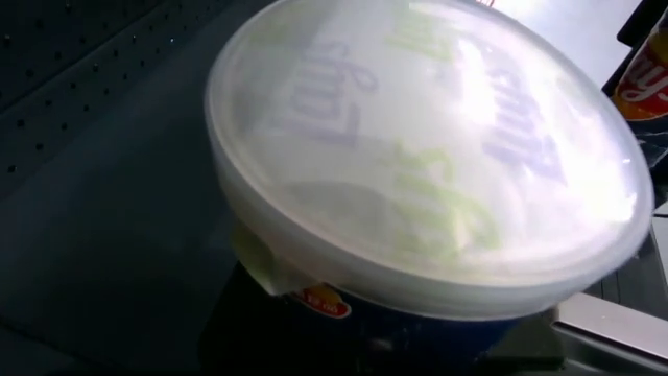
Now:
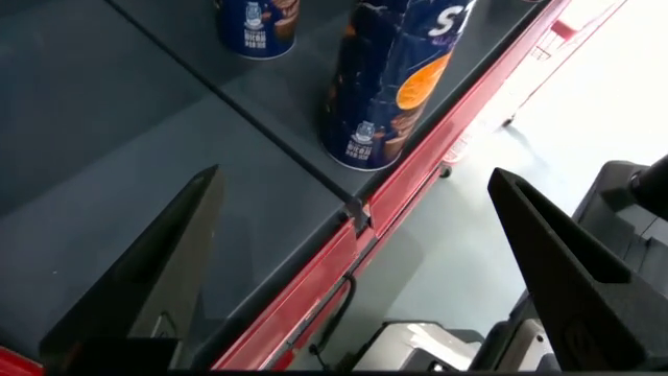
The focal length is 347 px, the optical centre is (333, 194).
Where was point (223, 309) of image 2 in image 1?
out of view
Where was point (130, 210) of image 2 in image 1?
out of view
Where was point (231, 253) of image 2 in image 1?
out of view
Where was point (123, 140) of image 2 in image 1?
out of view
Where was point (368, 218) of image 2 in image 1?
out of view
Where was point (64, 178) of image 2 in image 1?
out of view
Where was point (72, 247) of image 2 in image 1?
out of view
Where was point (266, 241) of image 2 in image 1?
out of view
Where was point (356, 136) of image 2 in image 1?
out of view
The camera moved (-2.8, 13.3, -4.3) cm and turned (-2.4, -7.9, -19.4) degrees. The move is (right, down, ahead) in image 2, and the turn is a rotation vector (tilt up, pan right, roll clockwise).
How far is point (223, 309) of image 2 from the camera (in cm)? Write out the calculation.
Same point in image 1: out of view, so can't triangulate
Depth by eye ≈ 19.2 cm
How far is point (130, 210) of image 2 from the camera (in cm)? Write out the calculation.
Same point in image 1: out of view, so can't triangulate
Depth by eye ≈ 21.1 cm
